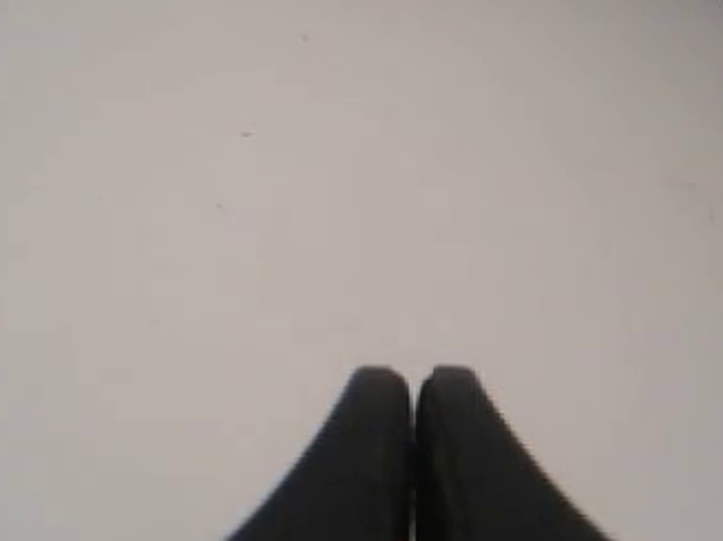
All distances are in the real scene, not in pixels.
d(pixel (186, 246), pixel (447, 491)) = 13.7 in.
farthest of pixel (186, 246) and pixel (98, 475) = Pixel (186, 246).
distance from camera to pixel (547, 502) = 3.5 in.
pixel (518, 422) z-depth = 14.6 in.
